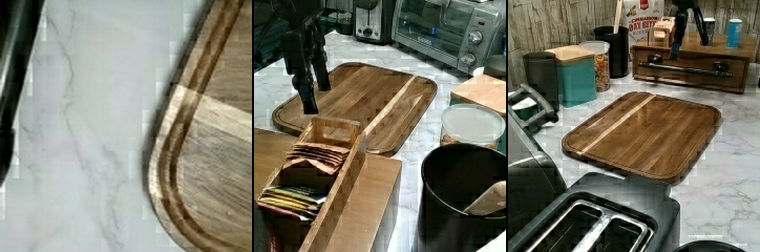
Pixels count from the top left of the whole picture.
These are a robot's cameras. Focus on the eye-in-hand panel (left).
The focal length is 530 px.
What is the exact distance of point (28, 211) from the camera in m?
0.322

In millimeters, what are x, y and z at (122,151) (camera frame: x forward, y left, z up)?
(321, 2, -15)

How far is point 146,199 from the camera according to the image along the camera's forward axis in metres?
0.326

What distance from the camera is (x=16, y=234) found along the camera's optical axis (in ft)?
1.062

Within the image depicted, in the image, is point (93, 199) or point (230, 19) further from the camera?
point (93, 199)

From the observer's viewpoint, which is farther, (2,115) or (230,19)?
(230,19)

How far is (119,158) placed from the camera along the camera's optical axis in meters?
0.321

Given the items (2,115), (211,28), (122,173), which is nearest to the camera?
(2,115)

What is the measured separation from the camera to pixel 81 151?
1.048ft

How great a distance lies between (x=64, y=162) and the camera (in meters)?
0.320

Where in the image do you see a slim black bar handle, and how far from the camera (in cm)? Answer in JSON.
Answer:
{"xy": [6, 62], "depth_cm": 22.8}

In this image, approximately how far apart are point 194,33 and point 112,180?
99 millimetres

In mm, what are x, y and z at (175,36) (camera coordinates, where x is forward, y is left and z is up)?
(313, -29, 52)

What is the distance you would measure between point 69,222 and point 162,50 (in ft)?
0.384

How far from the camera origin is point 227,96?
0.305 metres

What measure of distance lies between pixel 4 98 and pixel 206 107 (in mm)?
123

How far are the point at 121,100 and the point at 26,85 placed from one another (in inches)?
2.25

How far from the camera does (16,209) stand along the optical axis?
322mm
